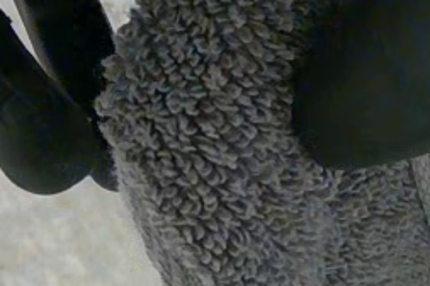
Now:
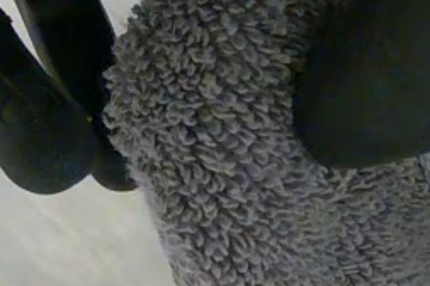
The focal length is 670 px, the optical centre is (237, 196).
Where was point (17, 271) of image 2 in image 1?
out of view
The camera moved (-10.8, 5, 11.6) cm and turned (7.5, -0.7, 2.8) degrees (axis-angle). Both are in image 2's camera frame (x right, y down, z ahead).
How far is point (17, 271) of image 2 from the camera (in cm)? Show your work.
In image 1: out of view, so can't triangulate
Depth ≈ 55.8 cm
